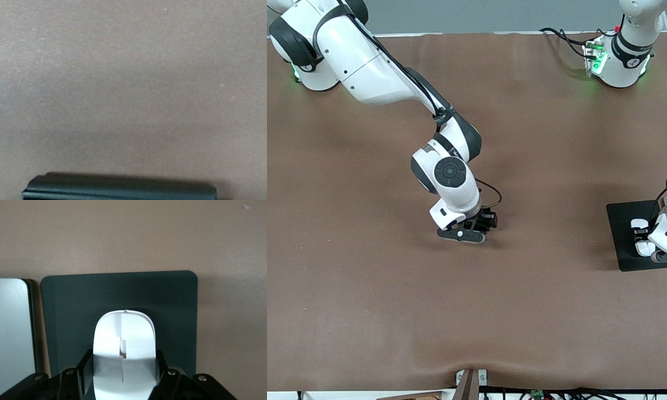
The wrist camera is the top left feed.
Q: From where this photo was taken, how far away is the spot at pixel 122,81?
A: 14.7 centimetres from the camera.
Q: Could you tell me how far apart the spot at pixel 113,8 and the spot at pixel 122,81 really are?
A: Around 2.8 centimetres.
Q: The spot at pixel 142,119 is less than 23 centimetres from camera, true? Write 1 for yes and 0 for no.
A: 1
